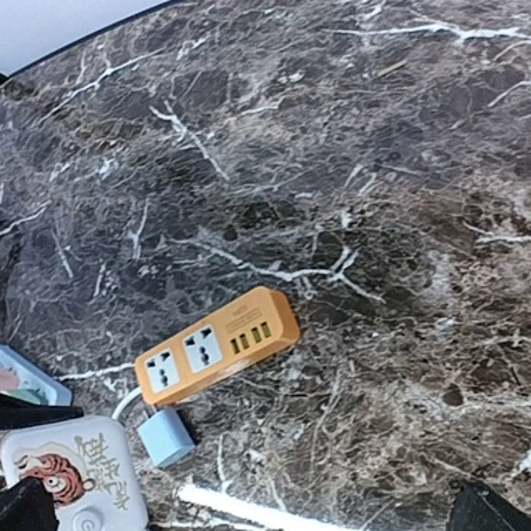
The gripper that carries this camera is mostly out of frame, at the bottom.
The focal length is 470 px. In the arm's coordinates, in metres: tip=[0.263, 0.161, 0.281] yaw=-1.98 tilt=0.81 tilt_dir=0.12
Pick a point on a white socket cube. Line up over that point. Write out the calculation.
White socket cube: at (80, 486)
Spot straight below the gripper: (427, 415)
Error right in the image ≈ -0.108 m
Error up in the image ≈ -0.017 m
Image right, in the arm's axes = (cos(yaw), sin(yaw)) = (cos(-1.98), sin(-1.98)) = (-0.398, -0.917)
Image up, in the arm's axes = (-sin(yaw), cos(yaw)) = (0.917, -0.398)
Move = error right × image right + error up × image up = -0.108 × (-0.398, -0.917) + (-0.017) × (0.917, -0.398) = (0.027, 0.106) m
New position = tip + move = (0.263, 0.161) + (0.027, 0.106) = (0.290, 0.267) m
Length of the move = √(0.027² + 0.106²) = 0.109 m
Lined up already (within 0.02 m)? 0.109 ≥ 0.02, so no
